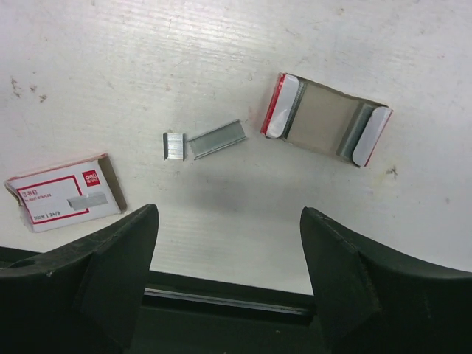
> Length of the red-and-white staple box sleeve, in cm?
Roughly 6.6 centimetres at its longest.
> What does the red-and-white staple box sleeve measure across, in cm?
I'd estimate 4.0 centimetres.
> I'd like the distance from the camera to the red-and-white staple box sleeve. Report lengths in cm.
Its depth is about 18.6 centimetres.
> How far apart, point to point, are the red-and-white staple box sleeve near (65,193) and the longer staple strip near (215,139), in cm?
Somewhere around 10.3 centimetres.
